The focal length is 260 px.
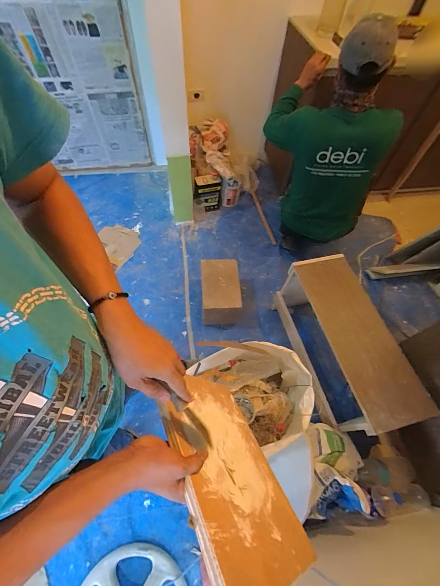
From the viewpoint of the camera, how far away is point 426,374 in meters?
0.942

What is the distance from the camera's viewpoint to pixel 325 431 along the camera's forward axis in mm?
1001

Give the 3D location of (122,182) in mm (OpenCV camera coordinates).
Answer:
(-748, -844, 2018)

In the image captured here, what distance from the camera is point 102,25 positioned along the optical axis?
1369mm

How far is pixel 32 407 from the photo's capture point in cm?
23.7

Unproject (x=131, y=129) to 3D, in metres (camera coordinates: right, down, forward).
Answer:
(-0.622, -1.152, 1.862)

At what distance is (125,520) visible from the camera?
3.415ft

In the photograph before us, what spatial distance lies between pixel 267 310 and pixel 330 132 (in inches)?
35.26

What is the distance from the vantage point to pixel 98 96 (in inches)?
65.66

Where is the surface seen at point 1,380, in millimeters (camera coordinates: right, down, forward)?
(-173, 69, 209)

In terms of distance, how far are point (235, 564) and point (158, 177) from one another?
215.9 cm

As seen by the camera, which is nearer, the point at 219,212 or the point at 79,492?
the point at 79,492

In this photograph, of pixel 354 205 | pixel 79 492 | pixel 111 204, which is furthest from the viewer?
pixel 111 204

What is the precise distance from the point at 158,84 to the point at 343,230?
1116mm

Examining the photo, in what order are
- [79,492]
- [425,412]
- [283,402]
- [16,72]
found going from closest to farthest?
[16,72], [79,492], [283,402], [425,412]

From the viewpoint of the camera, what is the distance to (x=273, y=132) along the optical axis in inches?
51.51

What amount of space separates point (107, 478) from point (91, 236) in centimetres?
32.3

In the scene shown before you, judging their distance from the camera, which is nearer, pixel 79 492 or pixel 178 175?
pixel 79 492

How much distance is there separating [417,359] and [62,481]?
3.670 feet

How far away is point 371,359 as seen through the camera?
3.185 feet

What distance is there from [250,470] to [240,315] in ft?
3.424

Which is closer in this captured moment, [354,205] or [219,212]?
[354,205]

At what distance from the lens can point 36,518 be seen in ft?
0.942
